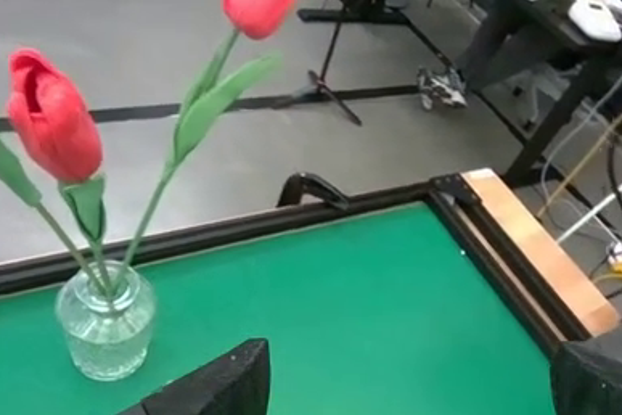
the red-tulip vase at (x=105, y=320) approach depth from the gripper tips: 0.26 meters.
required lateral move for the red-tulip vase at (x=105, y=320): Left.
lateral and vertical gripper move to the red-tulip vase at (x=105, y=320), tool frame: Left by 0.19 meters / down by 0.11 meters.
